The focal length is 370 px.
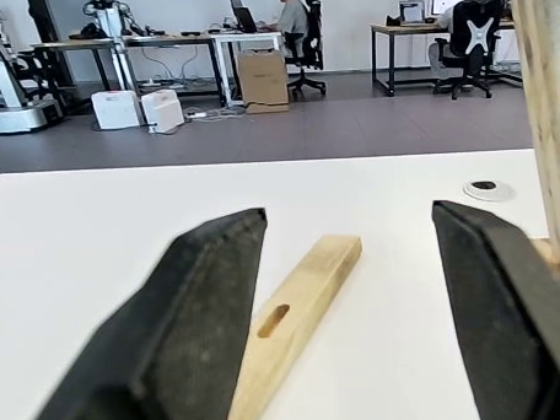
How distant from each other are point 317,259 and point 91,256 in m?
0.216

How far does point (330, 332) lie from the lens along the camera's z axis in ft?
0.843

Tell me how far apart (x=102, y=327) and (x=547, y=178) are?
0.901 ft

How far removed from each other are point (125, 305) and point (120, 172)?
52.9cm

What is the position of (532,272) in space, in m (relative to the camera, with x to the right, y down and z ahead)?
(0.042, 0.010, 0.058)

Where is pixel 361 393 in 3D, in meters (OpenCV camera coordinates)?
(0.048, 0.107, 0.215)

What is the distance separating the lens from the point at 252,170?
0.526 meters

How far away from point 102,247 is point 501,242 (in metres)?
0.386

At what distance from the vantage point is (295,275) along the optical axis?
29.4 cm

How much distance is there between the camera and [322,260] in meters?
0.305

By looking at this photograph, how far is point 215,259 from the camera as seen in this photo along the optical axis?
0.241 feet

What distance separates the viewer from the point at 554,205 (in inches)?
9.26

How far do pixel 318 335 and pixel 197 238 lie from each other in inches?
8.01

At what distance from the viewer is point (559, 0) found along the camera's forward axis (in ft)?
0.590

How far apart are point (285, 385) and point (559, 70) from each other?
0.244 m

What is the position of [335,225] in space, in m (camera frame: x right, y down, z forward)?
(0.059, 0.016, 0.380)

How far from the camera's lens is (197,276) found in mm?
67

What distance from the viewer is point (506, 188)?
41.7 cm
